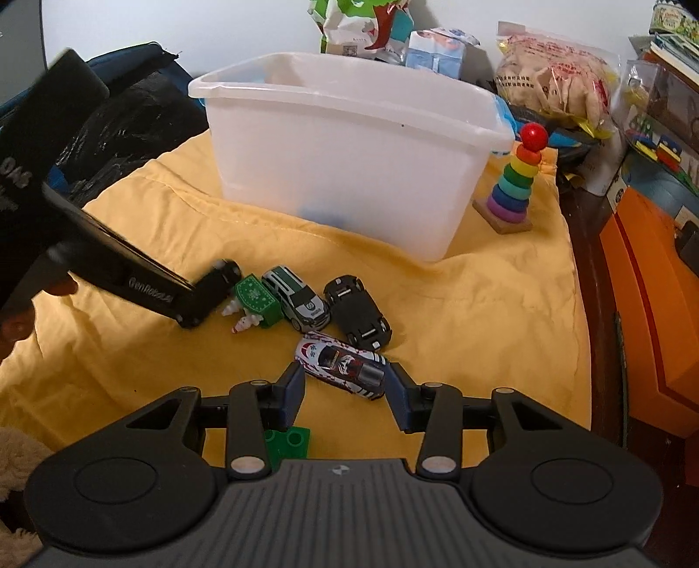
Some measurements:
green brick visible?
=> yes
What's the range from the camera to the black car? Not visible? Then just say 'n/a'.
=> 22.9 cm
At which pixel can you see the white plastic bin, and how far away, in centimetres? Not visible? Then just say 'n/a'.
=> (341, 175), 24.9 cm
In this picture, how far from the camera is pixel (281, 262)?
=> 27.2 cm
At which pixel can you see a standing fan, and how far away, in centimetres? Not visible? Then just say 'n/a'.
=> n/a
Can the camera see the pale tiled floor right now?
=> no
